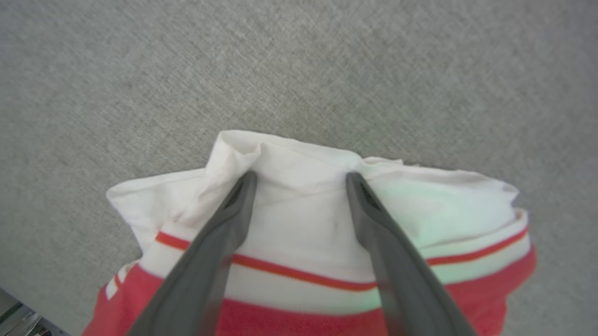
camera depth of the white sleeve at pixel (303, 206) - 4 inches
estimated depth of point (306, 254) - 4 inches
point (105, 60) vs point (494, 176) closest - Point (105, 60)
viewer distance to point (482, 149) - 4 inches
